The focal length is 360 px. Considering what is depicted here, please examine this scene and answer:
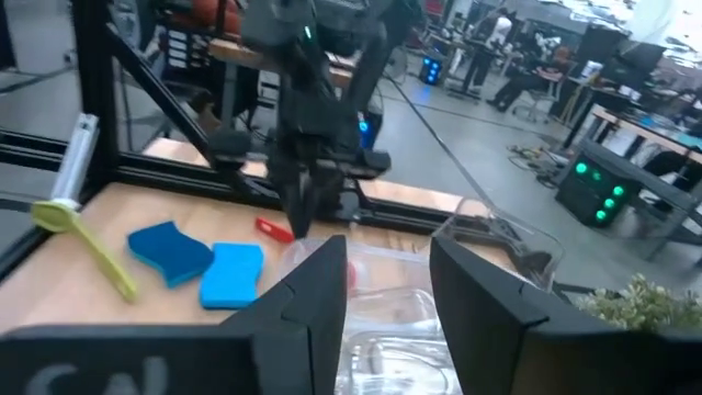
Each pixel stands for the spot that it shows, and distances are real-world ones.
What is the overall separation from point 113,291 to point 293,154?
0.868ft

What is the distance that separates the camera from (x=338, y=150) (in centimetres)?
37.1

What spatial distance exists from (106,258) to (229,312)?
0.16 metres

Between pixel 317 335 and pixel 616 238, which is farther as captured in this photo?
pixel 616 238

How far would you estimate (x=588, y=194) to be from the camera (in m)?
2.85

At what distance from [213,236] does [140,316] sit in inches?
6.34

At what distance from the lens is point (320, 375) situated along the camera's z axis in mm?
72

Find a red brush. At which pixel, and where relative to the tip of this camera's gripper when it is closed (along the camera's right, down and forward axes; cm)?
(274, 228), offset (-13.2, 3.2, 45.5)

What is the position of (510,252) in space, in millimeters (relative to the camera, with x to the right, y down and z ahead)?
(298, 105, 665)

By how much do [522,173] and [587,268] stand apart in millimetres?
1456

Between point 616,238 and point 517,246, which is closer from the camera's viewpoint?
point 517,246

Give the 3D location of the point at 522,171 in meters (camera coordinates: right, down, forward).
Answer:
(1.719, -0.255, 3.563)

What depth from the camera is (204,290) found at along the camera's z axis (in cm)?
41.8

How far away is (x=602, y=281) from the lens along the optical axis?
6.994 ft

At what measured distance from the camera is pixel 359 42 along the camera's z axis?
0.40 meters

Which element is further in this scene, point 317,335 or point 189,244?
point 189,244

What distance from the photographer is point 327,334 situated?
0.08 m

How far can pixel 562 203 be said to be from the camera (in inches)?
121.94
